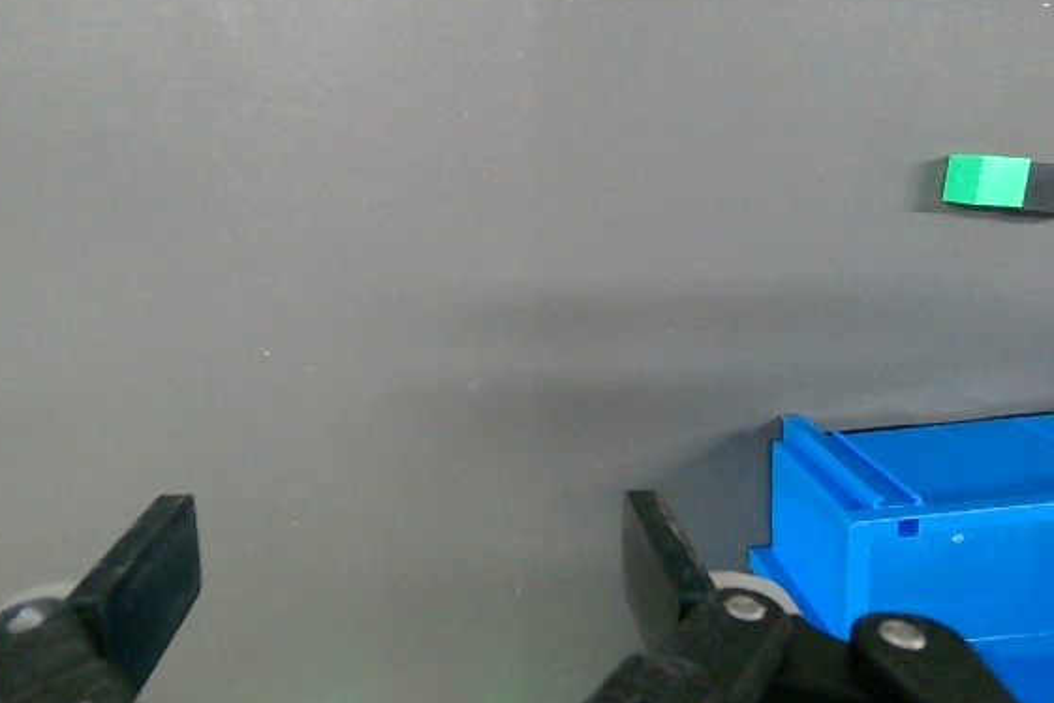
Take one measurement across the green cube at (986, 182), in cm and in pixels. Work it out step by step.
Real span ≈ 3.4 cm
Endpoints: (985, 204), (988, 156)
Span in the image = √((988 - 985)² + (204 - 156)²) = 48 px
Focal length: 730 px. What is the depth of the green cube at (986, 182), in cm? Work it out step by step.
Distance = focal length · real span / span in the image = 730 · 3.4 / 48 = 51.7 cm
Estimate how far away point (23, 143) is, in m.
0.519
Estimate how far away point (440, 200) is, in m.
0.535
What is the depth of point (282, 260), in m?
0.541
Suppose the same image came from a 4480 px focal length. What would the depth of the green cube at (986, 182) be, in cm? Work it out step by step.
Distance = focal length · real span / span in the image = 4480 · 3.4 / 48 = 317.3 cm
